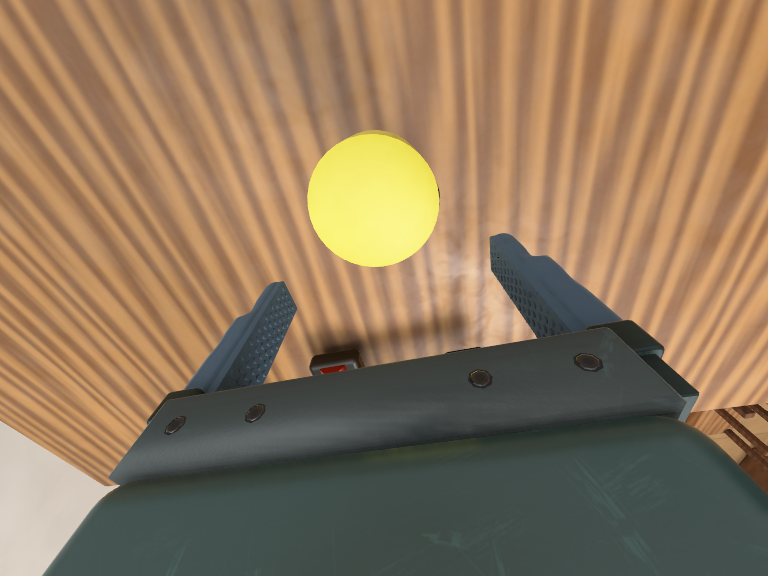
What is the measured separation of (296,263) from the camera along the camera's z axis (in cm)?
33.6

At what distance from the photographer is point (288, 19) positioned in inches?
8.75

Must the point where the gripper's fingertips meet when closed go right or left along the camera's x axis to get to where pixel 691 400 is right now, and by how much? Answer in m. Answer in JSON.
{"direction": "right", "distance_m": 0.063}

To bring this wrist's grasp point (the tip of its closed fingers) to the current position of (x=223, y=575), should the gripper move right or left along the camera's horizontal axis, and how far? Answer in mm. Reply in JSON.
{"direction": "left", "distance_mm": 24}

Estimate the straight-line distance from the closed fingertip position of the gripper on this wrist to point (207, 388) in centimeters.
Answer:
9.4

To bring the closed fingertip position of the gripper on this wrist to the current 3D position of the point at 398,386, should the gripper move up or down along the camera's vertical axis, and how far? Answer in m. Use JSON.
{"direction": "down", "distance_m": 0.028}

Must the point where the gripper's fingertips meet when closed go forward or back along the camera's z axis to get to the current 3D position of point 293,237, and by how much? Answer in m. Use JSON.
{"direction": "forward", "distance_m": 0.166}

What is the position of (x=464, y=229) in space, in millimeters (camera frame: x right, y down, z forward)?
(90, -66, 313)

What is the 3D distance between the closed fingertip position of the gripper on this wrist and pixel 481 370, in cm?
9.9

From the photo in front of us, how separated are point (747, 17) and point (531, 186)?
0.19 meters

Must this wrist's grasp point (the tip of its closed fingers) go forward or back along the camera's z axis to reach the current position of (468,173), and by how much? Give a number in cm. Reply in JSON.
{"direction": "forward", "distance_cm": 13.0}

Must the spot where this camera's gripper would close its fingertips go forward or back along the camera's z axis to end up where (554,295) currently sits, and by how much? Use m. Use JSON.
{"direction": "back", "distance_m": 0.061}

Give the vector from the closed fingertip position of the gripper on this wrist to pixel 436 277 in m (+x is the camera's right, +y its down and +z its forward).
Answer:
(0.064, -0.006, 0.193)

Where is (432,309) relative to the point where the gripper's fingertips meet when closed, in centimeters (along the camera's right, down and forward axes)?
(6.4, 3.6, 21.9)

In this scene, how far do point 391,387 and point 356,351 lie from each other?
0.33m

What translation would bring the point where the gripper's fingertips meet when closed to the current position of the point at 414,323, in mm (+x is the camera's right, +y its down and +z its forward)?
(41, 56, 231)

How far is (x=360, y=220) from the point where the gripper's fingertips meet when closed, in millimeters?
35

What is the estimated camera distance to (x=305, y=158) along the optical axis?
275mm

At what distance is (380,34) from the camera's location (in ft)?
0.74

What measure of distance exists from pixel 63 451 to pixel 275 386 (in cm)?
84.2
